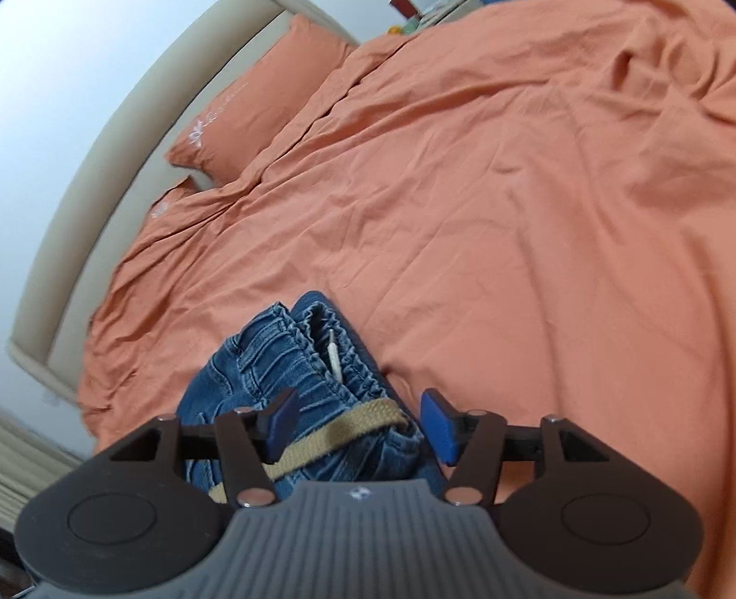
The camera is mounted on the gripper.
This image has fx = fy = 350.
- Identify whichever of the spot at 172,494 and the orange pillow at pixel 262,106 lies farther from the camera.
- the orange pillow at pixel 262,106
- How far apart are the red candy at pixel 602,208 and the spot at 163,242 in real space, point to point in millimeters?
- not in this picture
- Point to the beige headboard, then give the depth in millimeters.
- 130,149, 962 mm
